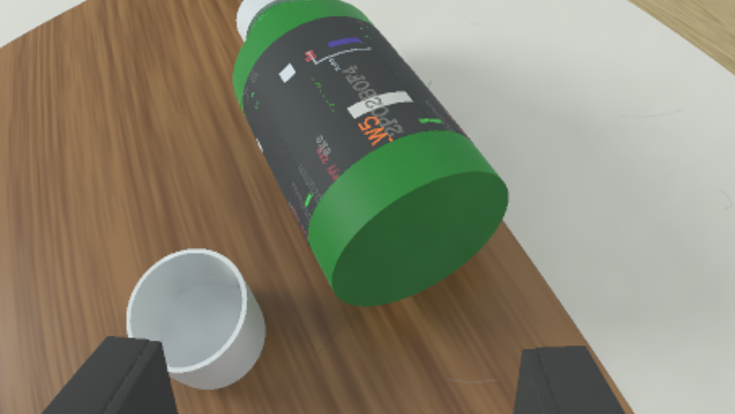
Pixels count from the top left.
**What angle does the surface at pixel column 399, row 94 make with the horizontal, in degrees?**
25

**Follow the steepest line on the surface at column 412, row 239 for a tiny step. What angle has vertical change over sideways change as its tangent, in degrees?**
90

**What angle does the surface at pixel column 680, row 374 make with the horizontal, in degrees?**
0

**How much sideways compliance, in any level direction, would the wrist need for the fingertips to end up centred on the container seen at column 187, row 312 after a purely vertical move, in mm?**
62

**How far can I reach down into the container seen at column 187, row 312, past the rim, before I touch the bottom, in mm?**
18

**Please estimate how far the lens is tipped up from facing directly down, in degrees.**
34

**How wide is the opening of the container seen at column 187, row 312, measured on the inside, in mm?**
35

